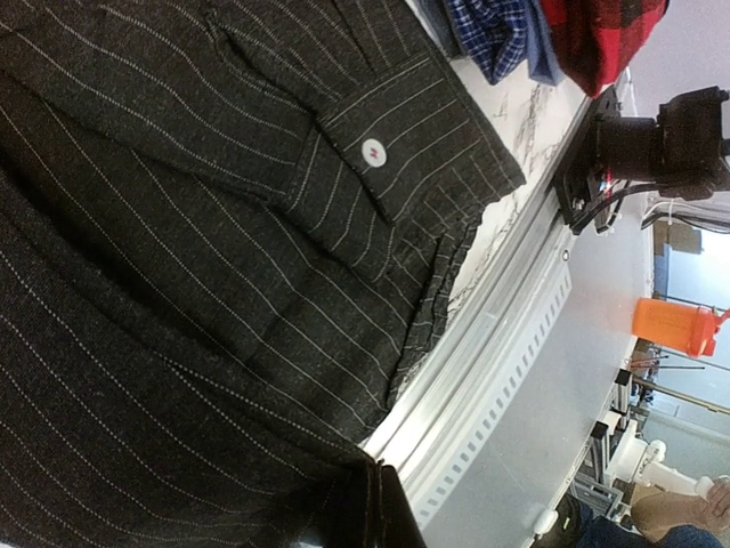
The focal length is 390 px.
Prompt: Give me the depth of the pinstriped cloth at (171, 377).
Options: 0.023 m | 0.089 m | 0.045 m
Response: 0.089 m

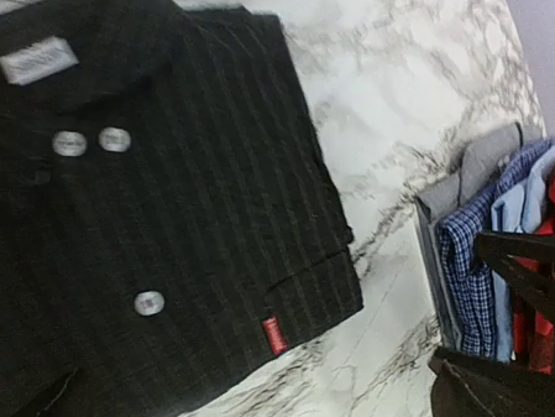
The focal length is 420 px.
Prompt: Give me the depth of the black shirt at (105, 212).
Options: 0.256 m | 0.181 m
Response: 0.181 m

